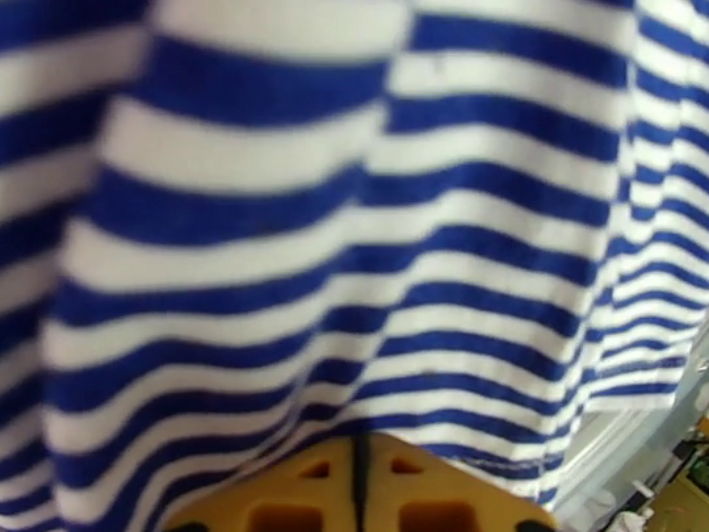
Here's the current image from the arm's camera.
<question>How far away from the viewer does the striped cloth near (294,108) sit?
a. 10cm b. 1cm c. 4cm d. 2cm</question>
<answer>c</answer>
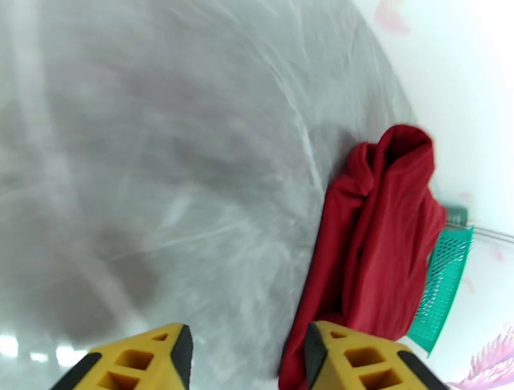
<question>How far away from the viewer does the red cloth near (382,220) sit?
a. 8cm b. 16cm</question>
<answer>b</answer>
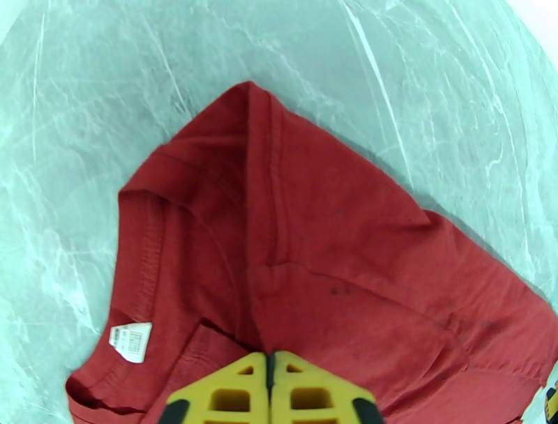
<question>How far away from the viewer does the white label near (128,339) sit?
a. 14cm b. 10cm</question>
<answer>a</answer>
